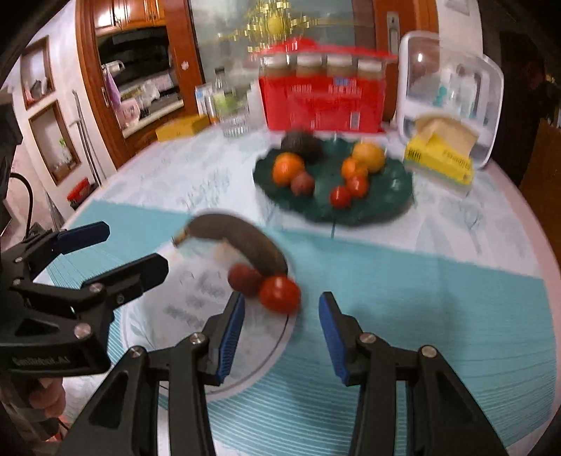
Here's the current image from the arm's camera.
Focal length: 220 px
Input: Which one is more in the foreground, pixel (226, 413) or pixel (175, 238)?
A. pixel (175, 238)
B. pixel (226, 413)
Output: B
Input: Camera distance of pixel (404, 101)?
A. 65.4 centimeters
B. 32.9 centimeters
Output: B
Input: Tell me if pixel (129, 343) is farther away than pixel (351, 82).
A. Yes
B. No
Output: B
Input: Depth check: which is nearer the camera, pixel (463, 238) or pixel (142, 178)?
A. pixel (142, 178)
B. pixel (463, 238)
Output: B
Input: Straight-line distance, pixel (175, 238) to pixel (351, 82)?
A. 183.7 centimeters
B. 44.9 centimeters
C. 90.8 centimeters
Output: B
